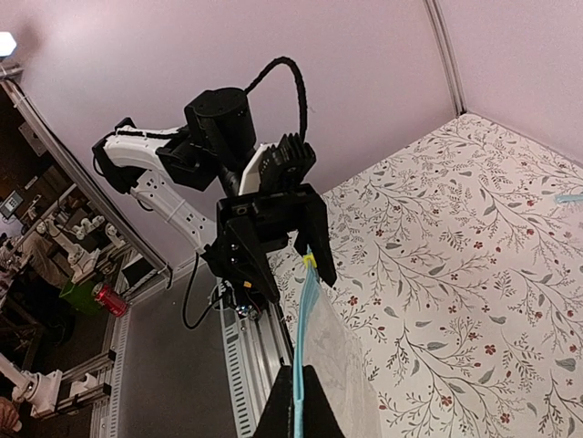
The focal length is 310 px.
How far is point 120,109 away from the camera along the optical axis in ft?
2.03

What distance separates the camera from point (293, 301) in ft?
1.97

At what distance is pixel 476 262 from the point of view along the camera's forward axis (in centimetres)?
46.6

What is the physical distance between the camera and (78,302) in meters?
2.48

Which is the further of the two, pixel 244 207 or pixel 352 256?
pixel 352 256

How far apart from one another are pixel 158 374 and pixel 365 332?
0.47m

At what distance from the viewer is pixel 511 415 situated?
273 mm

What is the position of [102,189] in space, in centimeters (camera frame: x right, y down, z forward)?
(-49.4, -7.2, 70.2)

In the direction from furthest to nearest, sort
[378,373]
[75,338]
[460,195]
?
1. [75,338]
2. [460,195]
3. [378,373]

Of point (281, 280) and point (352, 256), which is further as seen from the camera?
point (281, 280)

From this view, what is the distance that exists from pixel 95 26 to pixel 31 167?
454 millimetres

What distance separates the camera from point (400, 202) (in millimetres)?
663

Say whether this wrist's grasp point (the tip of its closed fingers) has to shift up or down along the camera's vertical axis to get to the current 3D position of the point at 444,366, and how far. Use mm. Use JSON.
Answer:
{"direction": "down", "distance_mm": 161}

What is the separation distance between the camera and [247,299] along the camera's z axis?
634 millimetres

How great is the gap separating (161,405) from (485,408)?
1.952 ft

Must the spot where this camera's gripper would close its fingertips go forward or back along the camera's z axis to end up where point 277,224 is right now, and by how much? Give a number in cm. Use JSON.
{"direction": "forward", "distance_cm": 21.9}

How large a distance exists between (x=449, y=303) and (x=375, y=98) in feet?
1.85

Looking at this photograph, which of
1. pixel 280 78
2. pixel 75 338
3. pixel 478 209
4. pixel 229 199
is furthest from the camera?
pixel 75 338

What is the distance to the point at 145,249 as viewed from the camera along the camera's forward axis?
2.677 ft

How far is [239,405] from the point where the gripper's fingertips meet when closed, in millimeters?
477

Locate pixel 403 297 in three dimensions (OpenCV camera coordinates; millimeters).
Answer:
(186, 136, 492)

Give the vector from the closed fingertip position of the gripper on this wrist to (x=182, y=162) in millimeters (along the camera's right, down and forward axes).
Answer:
(-136, -119, 268)

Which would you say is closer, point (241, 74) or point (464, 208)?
point (464, 208)

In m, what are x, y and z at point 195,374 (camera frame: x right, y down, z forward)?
(-0.200, 0.323, 0.564)

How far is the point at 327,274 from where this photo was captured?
0.943ft

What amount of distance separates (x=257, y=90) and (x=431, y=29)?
520 millimetres

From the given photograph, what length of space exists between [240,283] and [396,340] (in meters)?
0.36
